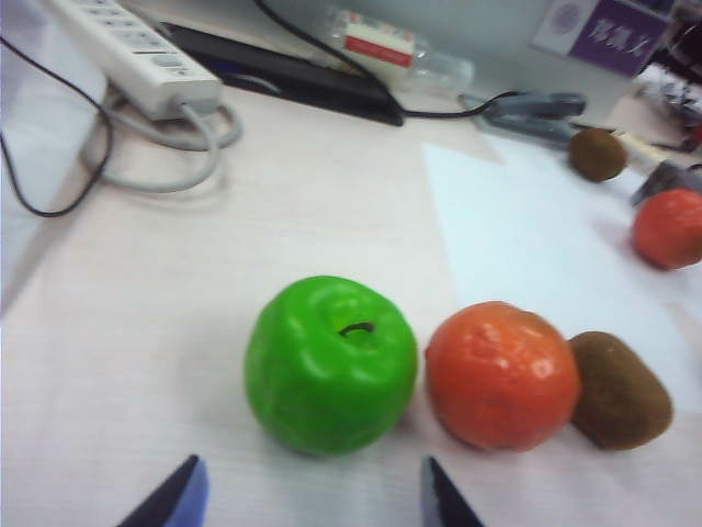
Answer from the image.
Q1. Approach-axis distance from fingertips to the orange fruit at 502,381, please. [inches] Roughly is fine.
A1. 4

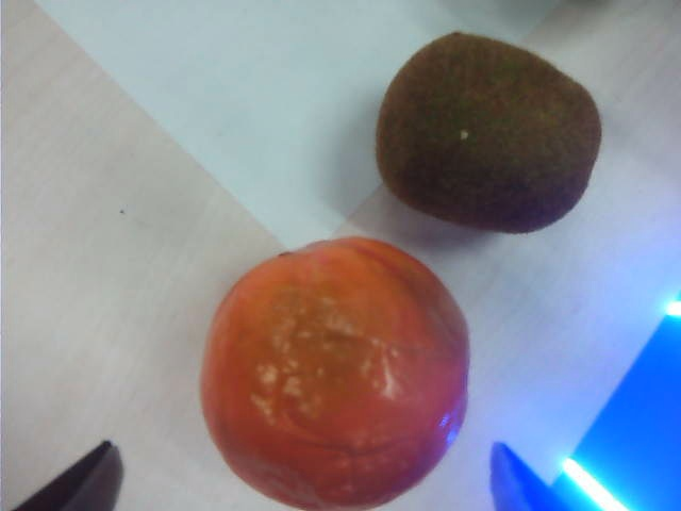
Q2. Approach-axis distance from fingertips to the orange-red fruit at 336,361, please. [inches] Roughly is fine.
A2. 1

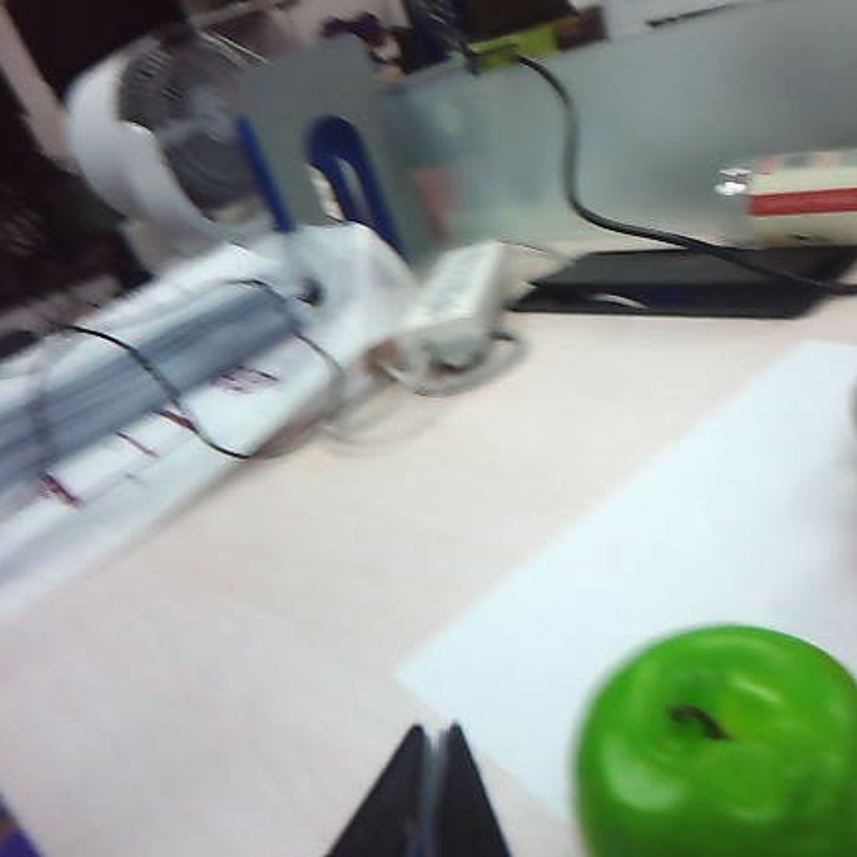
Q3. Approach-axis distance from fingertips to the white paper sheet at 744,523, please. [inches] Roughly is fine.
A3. 9

